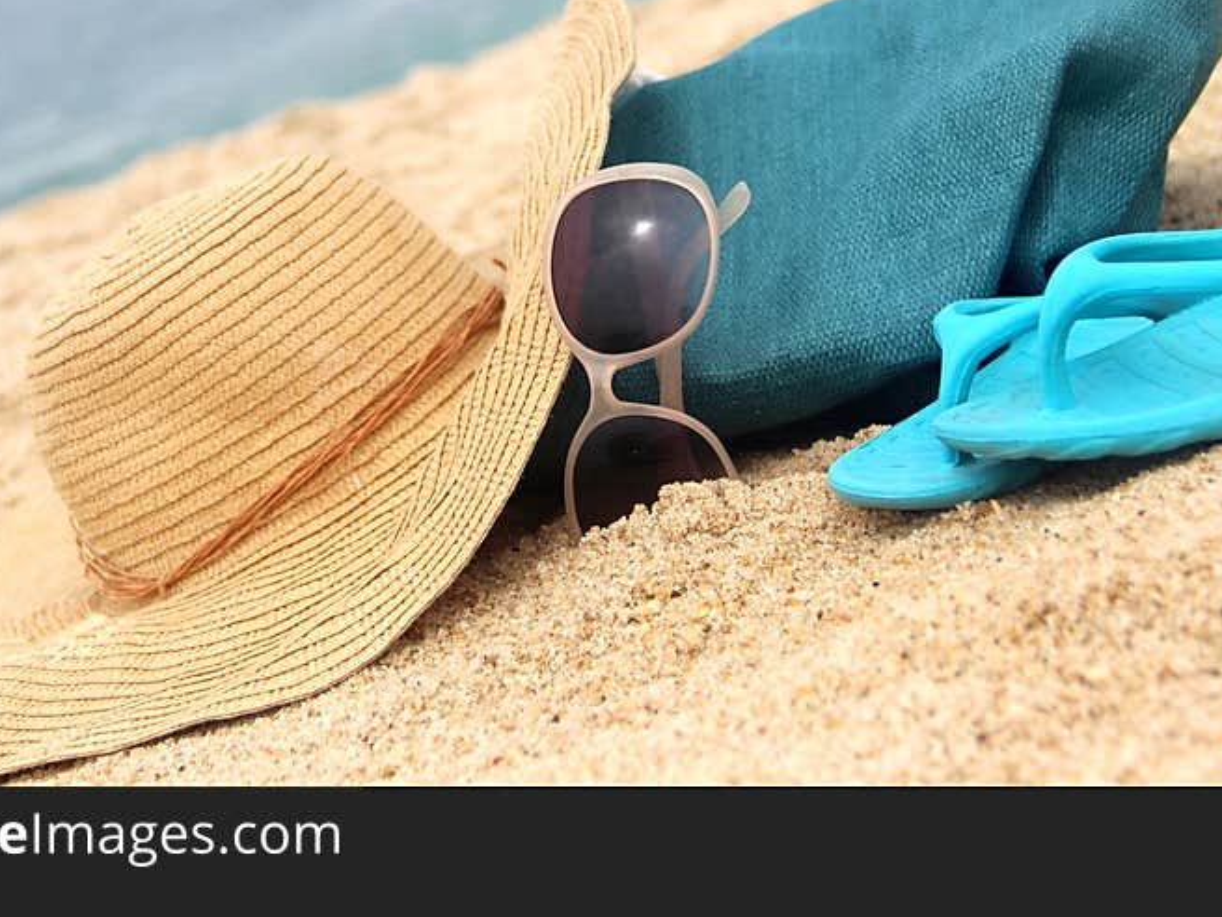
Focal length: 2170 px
How far away does the sunglasses sit from the point where this was shot?
A. 145 centimeters
B. 477 centimeters
C. 263 centimeters
D. 80 centimeters
Answer:
D. 80 centimeters
distance from camera to the teal beach bag?
A. 84 centimeters
B. 220 centimeters
C. 356 centimeters
D. 136 centimeters
Answer:
A. 84 centimeters
What's the straight distance from the blue flip flop at (964, 377) over to the sunglasses at (636, 321)?
A. 25 centimeters
B. 12 centimeters
C. 6 centimeters
Answer:
B. 12 centimeters
How far apart, point to point, are the hat crown at (230, 351) and the teal beach bag at (924, 155)?
A. 28 centimeters
B. 8 centimeters
C. 4 centimeters
D. 15 centimeters
Answer:
A. 28 centimeters
Now find how far the dark sunglass lens at (630, 263) is from the straw hat at (226, 463).
A. 30 centimeters
B. 18 centimeters
Answer:
B. 18 centimeters
